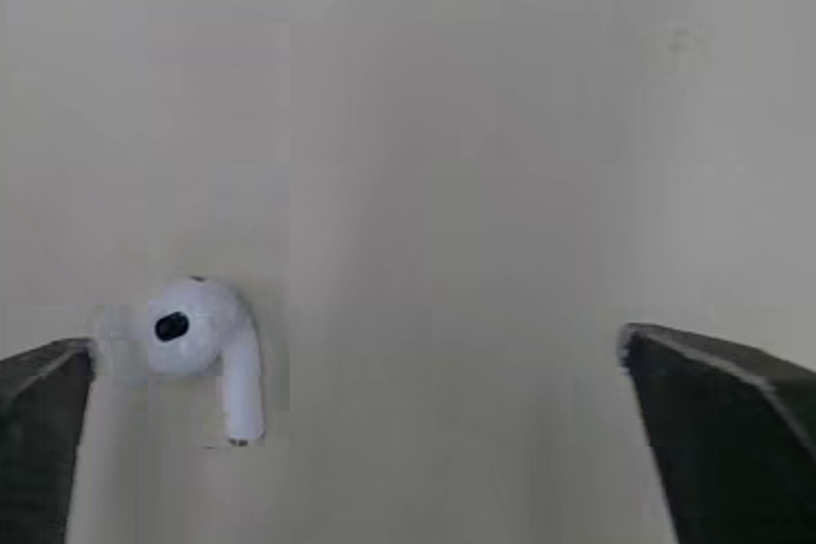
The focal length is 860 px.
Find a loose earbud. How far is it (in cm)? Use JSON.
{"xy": [191, 343], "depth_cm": 12.1}
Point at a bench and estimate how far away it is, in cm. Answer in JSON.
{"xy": [467, 5], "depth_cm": 12.2}
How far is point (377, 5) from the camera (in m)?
0.123
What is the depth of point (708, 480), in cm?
8.3
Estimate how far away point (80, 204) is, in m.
0.127
